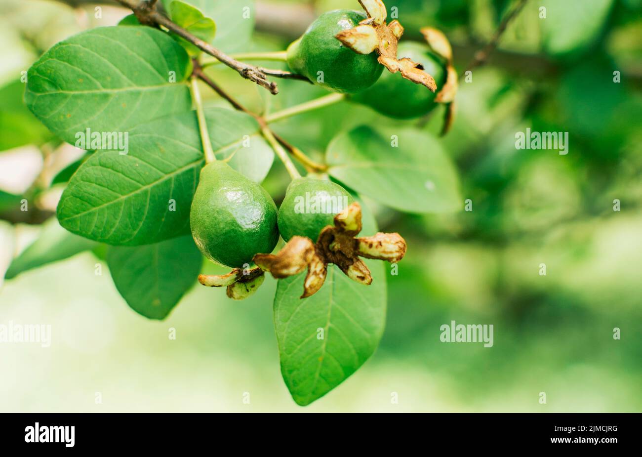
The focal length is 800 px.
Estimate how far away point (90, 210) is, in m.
0.224
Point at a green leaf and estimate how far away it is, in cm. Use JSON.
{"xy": [156, 178], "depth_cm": 23.2}
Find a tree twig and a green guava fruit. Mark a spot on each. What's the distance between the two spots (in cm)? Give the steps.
Tree twig: pixel (259, 119), depth ≈ 25.8 cm
Green guava fruit: pixel (231, 217), depth ≈ 20.7 cm
Difference across the image ≈ 3.2 cm
Depth difference = 25.8 - 20.7 = 5.1 cm
Total distance = √(difference across the image² + depth difference²) = √(3.2² + 5.1²) = 6.0 cm
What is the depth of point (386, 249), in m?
0.204
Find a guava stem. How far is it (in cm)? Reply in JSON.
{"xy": [201, 121], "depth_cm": 23.8}
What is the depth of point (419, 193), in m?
0.281
